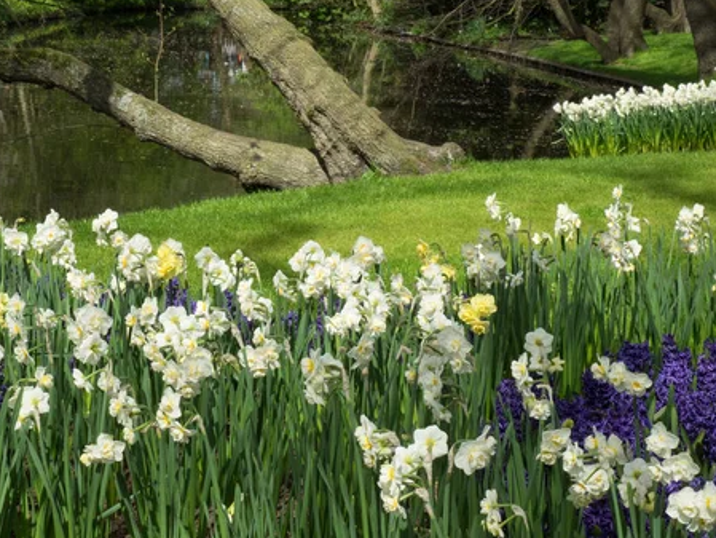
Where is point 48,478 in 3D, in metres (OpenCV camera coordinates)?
(-0.68, 0.46, 2.78)

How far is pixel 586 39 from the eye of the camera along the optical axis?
25.8 m

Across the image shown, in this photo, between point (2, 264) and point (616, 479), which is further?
point (2, 264)

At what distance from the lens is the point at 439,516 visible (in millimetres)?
2556

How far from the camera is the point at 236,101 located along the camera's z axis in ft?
66.6

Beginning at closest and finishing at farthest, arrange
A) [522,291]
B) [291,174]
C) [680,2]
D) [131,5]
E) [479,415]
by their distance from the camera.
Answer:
[479,415] < [522,291] < [291,174] < [680,2] < [131,5]

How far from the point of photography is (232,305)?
4.00 m

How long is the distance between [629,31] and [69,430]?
72.7 feet

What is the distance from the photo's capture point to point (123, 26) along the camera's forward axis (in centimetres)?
3990

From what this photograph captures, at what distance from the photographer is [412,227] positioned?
331 inches

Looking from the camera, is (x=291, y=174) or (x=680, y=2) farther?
(x=680, y=2)

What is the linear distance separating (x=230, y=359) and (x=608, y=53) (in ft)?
73.4

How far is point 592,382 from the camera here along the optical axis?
324 centimetres

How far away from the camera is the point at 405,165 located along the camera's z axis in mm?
10571

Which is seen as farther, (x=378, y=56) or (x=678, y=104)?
(x=378, y=56)

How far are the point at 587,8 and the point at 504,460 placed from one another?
31032mm

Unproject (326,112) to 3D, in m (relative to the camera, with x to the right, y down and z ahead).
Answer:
(-0.27, -1.30, 10.54)

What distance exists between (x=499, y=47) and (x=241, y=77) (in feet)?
27.2

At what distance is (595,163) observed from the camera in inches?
414

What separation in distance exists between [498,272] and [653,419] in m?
1.08

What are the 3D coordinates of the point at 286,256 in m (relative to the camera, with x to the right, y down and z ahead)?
(-0.44, -0.08, 7.74)

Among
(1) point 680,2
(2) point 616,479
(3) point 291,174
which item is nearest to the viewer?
(2) point 616,479

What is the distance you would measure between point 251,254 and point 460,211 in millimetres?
1708
